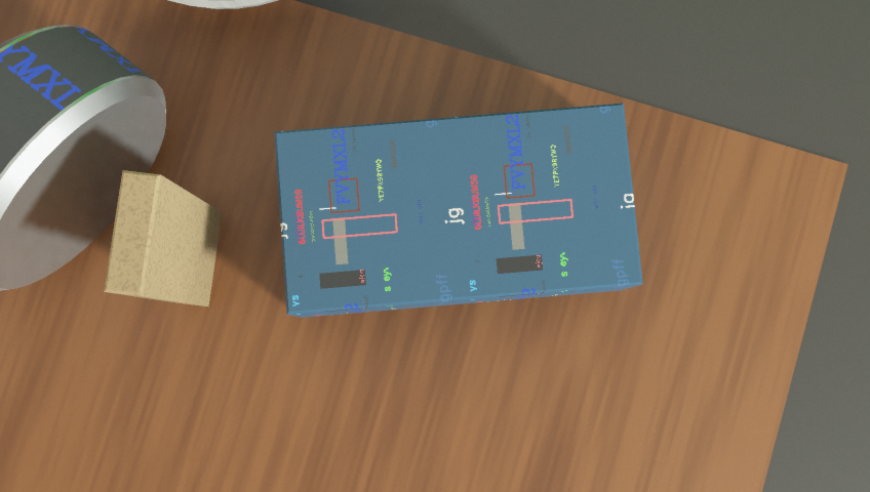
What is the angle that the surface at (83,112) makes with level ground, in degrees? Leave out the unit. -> 54
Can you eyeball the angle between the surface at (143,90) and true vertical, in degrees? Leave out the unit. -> 12
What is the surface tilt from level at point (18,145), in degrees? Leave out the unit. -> 4
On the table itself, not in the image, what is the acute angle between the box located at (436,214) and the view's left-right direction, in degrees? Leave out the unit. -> 5
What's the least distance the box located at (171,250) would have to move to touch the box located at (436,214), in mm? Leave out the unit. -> 26
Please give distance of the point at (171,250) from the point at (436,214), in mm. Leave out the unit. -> 83
